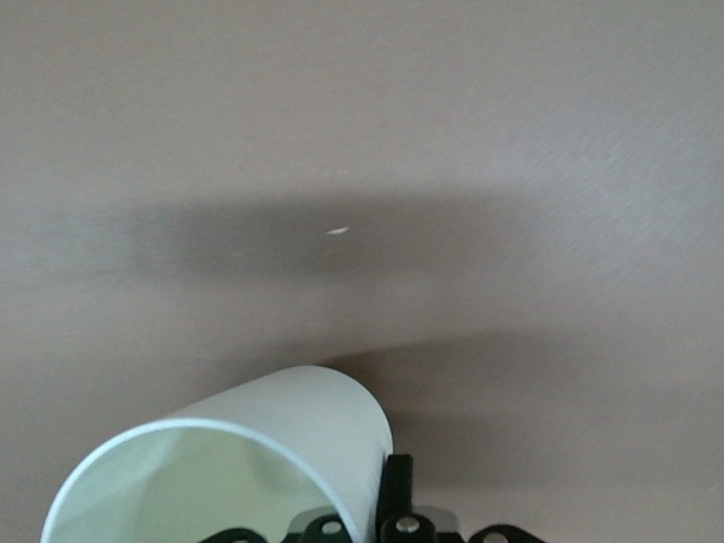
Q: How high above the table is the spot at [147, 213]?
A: It's 0.0 centimetres up.
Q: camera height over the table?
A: The camera is at 19.0 centimetres.
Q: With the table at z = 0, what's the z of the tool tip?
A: The tips are 3.6 centimetres up.
